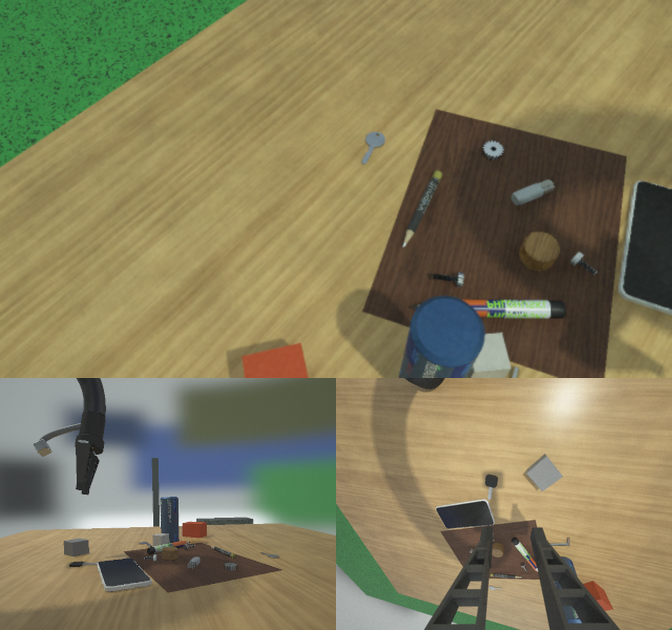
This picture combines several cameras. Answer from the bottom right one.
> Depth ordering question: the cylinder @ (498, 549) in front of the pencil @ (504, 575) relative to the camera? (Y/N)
Y
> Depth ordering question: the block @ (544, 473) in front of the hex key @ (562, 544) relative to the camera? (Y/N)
Y
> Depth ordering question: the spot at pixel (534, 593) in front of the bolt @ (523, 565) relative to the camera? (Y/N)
N
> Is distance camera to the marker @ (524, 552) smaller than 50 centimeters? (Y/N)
Y
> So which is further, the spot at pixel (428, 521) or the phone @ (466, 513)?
The spot at pixel (428, 521)
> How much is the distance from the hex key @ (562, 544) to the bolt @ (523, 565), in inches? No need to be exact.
5 inches
